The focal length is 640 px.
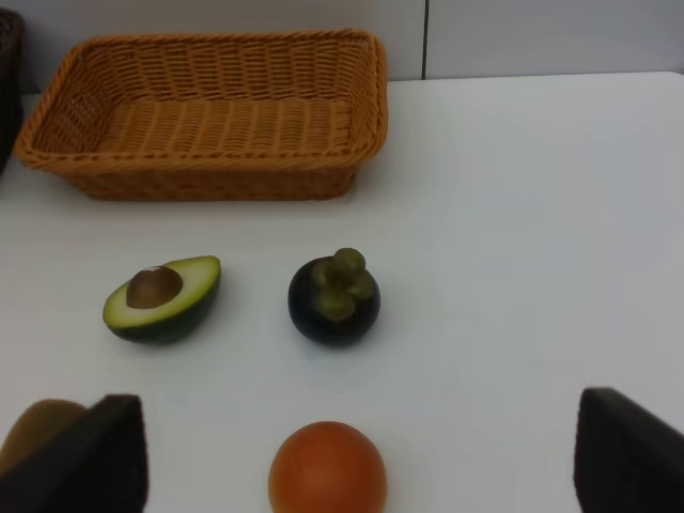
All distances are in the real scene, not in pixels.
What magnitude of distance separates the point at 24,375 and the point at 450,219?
343 mm

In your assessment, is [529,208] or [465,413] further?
[529,208]

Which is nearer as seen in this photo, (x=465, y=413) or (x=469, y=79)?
(x=465, y=413)

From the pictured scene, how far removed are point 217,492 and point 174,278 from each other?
0.148m

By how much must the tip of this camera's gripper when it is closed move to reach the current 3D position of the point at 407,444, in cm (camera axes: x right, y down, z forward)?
(3.8, 8.3, 28.1)

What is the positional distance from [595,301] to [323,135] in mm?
296

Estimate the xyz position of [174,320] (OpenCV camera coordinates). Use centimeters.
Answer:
(-11.1, 4.0, 43.6)

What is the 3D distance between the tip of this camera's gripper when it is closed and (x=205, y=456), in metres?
0.310

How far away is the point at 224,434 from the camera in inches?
16.25

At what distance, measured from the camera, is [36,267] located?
0.527 meters

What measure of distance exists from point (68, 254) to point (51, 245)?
2.2 cm

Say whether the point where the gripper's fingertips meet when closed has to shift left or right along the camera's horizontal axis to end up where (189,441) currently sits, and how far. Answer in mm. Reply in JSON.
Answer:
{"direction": "left", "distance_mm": 100}

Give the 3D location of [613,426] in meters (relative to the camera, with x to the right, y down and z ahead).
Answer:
(0.043, 0.026, 0.103)

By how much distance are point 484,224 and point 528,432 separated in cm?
18.7

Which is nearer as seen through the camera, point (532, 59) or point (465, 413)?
point (465, 413)

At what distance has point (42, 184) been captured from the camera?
60.2 centimetres

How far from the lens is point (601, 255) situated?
1.636 ft

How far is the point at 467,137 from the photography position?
2.012ft

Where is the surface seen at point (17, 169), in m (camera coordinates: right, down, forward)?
(-0.306, -0.087, 0.619)

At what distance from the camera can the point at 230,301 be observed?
489 mm

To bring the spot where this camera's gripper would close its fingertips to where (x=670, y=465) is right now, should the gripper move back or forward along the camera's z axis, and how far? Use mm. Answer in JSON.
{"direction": "back", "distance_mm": 31}

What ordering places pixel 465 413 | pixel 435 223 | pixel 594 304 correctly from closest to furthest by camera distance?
pixel 465 413 < pixel 594 304 < pixel 435 223

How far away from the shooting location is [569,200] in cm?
54.4

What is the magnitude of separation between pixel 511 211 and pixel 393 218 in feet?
0.321

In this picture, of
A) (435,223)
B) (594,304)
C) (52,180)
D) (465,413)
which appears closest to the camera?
(465,413)

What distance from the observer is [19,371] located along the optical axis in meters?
0.456

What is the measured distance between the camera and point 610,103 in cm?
63.6
